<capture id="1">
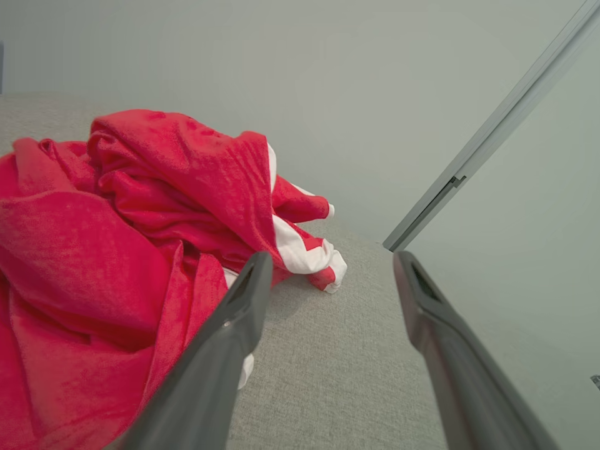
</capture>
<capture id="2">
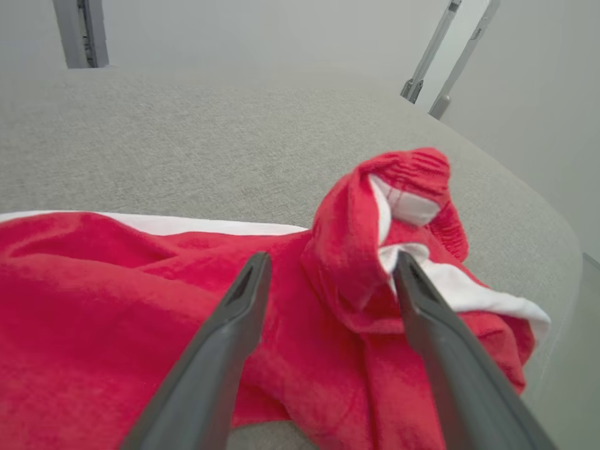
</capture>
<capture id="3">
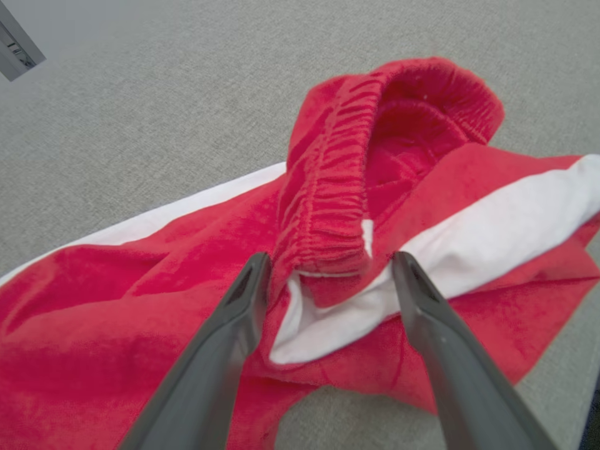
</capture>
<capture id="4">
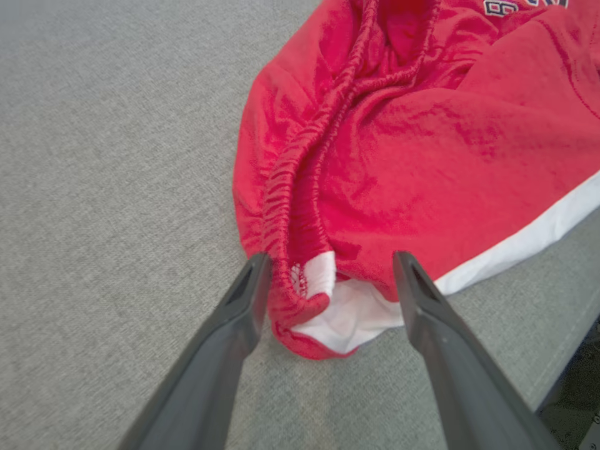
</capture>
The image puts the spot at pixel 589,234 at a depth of 16.2 centimetres.
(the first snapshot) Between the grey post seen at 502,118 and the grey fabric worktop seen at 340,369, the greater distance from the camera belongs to the grey post.
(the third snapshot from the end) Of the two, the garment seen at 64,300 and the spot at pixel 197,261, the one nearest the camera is the garment seen at 64,300.
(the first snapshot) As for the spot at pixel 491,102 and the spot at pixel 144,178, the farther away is the spot at pixel 491,102.
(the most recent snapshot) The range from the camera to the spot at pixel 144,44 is 20.5 centimetres.
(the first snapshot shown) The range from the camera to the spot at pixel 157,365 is 14.0 centimetres.
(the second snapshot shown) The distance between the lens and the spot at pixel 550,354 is 22.2 centimetres.
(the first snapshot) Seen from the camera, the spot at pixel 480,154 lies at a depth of 64.2 centimetres.
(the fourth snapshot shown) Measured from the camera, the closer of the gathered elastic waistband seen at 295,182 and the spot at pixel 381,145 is the gathered elastic waistband seen at 295,182.
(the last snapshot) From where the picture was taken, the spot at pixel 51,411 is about 12.7 centimetres away.
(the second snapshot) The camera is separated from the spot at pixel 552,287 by 27.5 centimetres.
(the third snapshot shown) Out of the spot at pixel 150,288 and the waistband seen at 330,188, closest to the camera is the waistband seen at 330,188.
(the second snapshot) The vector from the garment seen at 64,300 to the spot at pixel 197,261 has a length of 5.0 centimetres.
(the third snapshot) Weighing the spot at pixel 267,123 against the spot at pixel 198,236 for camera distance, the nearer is the spot at pixel 198,236.
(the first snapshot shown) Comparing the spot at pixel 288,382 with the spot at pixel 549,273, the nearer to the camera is the spot at pixel 288,382.
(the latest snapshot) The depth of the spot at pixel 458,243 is 13.6 centimetres.
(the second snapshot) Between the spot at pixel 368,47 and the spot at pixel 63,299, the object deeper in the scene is the spot at pixel 368,47.
